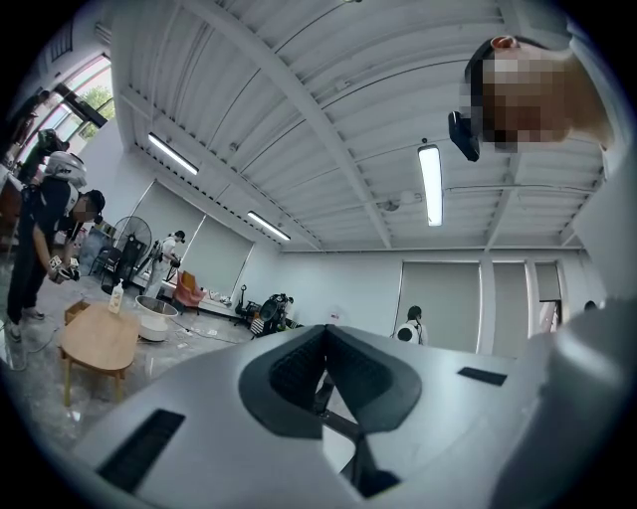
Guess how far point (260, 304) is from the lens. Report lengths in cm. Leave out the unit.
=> 453.8
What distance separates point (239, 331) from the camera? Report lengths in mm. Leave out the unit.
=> 3093
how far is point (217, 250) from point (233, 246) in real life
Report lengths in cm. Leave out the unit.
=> 48.8
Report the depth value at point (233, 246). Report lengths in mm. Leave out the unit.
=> 4111
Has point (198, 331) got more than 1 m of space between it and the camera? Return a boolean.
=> True
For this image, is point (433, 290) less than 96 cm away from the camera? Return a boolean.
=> False
